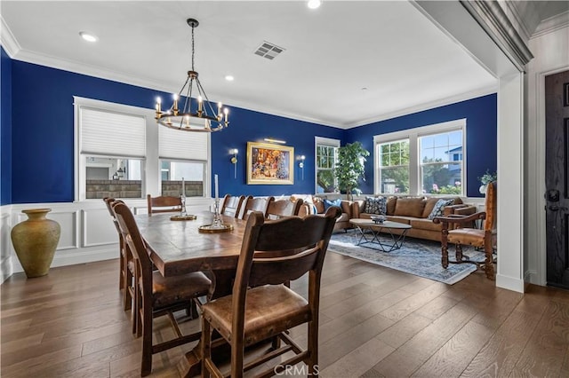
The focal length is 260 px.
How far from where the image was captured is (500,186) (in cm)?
275

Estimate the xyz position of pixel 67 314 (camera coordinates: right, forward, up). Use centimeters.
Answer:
(-183, 216, -106)

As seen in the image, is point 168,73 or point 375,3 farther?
point 168,73

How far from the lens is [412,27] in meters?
2.76

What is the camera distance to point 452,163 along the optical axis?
5.22 metres

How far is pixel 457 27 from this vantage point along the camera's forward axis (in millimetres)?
1878

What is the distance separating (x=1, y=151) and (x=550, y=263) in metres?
6.17

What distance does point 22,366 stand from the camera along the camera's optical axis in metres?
1.55

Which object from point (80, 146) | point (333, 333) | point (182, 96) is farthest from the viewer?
point (182, 96)

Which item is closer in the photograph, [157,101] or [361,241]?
[157,101]

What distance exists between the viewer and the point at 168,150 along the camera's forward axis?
175 inches

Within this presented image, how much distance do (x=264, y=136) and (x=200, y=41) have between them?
271 centimetres

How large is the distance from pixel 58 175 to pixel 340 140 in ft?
19.8

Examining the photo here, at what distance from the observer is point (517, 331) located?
74.3 inches

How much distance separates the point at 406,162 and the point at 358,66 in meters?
3.14

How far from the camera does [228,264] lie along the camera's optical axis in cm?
119

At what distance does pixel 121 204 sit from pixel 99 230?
312 centimetres

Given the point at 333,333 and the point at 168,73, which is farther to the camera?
the point at 168,73

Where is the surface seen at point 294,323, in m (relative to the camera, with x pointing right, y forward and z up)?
(0.05, 1.21, -0.64)

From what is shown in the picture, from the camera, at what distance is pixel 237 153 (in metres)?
5.21

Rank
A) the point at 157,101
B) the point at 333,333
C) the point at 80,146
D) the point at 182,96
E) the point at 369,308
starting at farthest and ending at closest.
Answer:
1. the point at 182,96
2. the point at 80,146
3. the point at 157,101
4. the point at 369,308
5. the point at 333,333

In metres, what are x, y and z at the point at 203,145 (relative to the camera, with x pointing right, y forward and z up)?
(-1.52, 4.81, 0.82)

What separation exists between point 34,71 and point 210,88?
7.52 ft
